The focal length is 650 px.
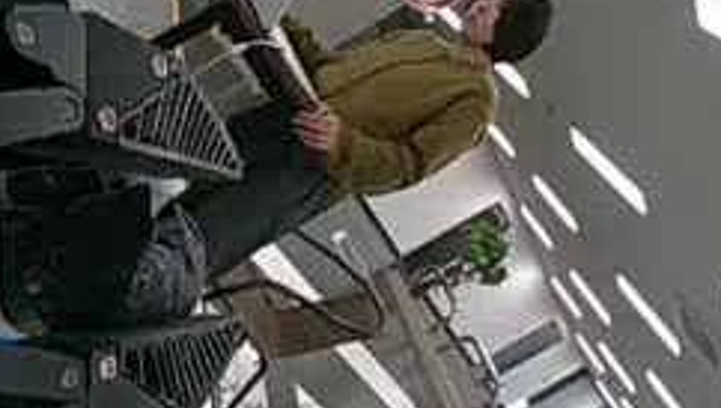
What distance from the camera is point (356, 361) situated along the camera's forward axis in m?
4.919

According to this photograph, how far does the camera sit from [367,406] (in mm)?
4442

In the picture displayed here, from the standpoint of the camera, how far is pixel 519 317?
331.98 inches

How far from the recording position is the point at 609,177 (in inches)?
221.81

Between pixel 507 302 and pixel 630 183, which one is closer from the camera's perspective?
pixel 630 183

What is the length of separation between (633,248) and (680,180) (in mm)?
1976

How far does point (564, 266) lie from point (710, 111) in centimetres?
474.0

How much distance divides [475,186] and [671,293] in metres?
3.592

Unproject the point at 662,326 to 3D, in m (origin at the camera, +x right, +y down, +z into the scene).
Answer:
(3.120, 1.260, 6.276)

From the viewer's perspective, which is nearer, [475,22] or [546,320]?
[475,22]

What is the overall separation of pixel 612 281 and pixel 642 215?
2103mm

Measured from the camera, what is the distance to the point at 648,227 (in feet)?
17.778

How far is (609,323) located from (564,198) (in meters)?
1.643

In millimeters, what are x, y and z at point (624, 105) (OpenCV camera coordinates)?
(1980, -741, 4680)

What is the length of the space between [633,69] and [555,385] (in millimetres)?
5452

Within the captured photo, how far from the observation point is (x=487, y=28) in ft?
5.986

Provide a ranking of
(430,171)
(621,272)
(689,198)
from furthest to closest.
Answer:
(621,272) → (689,198) → (430,171)

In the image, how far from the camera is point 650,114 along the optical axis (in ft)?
14.139

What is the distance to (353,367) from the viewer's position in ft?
15.405

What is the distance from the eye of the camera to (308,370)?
374.3cm

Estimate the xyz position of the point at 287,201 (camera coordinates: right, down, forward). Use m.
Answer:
(-0.171, -0.005, 1.614)

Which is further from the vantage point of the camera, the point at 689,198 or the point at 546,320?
the point at 546,320

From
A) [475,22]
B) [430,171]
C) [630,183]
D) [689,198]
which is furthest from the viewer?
[630,183]
